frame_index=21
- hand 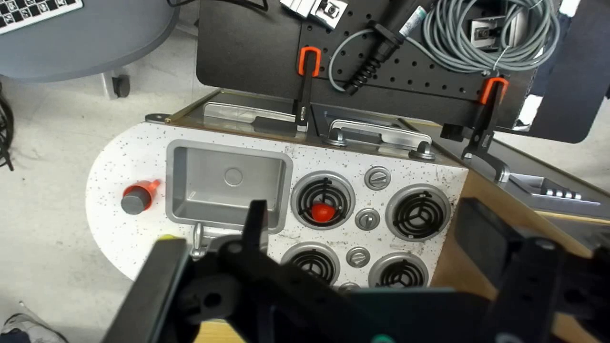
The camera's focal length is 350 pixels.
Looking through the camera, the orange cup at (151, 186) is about 671 millimetres away.
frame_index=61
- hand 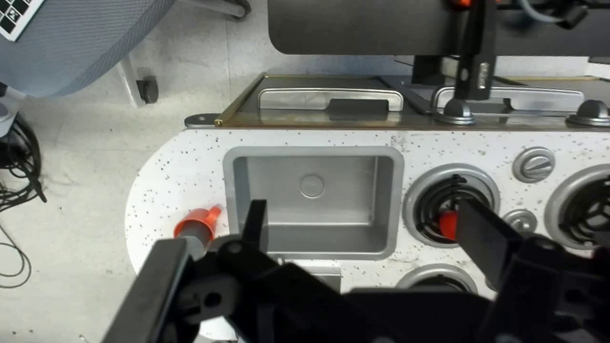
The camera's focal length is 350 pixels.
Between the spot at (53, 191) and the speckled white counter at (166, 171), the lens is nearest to the speckled white counter at (166, 171).
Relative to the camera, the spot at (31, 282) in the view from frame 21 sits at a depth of 1459 millimetres.
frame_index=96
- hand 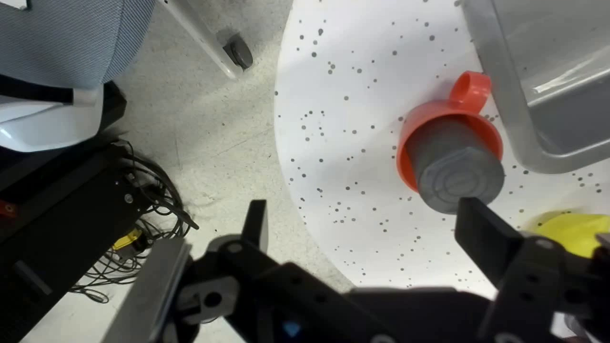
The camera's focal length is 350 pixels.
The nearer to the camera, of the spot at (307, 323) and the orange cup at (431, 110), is the spot at (307, 323).
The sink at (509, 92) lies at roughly 205 millimetres from the camera.
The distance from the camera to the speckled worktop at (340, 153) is 258 millimetres.
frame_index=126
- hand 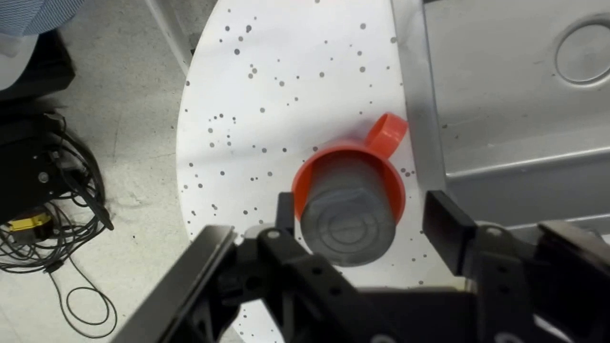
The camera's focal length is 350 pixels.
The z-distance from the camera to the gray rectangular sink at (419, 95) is 183 millimetres.
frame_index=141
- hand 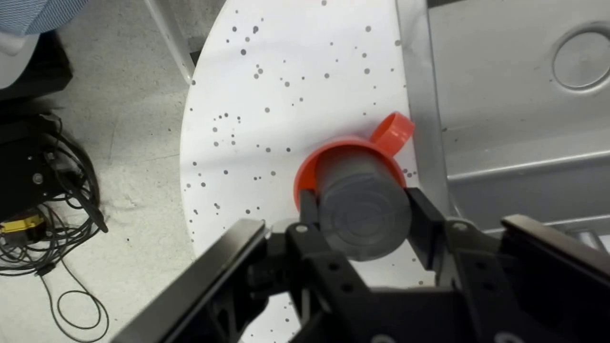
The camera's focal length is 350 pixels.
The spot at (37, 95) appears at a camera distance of 804 millimetres.
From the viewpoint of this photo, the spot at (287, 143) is 219 millimetres away.
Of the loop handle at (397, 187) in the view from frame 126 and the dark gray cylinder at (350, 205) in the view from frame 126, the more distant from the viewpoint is the loop handle.
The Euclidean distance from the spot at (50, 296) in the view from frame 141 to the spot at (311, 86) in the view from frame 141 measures 1244 millimetres.
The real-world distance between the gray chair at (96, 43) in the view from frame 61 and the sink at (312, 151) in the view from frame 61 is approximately 374 millimetres.
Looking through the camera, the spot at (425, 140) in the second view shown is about 454 millimetres away.
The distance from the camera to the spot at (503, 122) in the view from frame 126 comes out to 241 millimetres.
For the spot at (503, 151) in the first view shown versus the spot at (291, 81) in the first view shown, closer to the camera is the spot at (291, 81) in the first view shown.
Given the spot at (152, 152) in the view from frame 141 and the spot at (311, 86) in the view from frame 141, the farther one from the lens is the spot at (152, 152) in the view from frame 141.
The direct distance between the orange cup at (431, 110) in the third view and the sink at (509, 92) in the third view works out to 48 millimetres.
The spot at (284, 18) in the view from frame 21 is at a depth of 463 millimetres.
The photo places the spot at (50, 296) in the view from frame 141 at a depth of 1071 millimetres.
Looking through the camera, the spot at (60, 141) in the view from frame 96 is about 317 millimetres away.
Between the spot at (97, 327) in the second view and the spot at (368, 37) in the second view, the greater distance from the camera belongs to the spot at (97, 327) in the second view.
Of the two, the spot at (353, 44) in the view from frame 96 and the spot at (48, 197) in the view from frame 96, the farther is the spot at (48, 197) in the view from frame 96.
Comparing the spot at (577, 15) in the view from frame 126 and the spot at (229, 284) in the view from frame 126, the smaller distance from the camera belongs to the spot at (229, 284) in the view from frame 126.
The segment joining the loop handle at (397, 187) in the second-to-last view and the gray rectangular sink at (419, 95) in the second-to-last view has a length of 53 millimetres.
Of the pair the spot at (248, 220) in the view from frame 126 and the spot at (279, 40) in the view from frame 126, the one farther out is the spot at (248, 220) in the view from frame 126.
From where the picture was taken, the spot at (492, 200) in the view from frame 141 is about 228 millimetres away.
